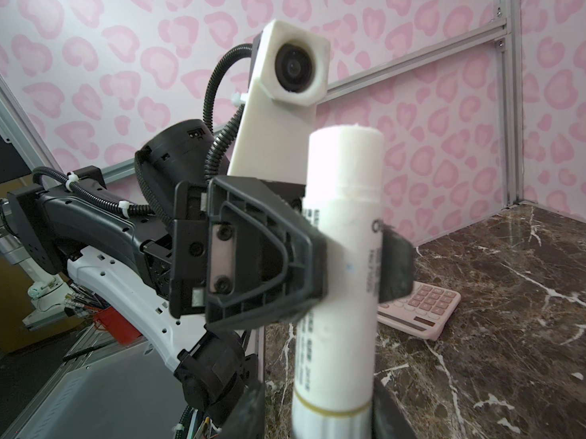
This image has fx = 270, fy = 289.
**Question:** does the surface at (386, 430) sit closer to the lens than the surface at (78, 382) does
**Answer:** Yes.

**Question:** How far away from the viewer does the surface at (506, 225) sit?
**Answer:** Around 23.3 in.

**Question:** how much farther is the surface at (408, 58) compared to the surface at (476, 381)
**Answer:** Around 8.9 in.

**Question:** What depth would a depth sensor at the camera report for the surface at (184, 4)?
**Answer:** Around 21.3 in.

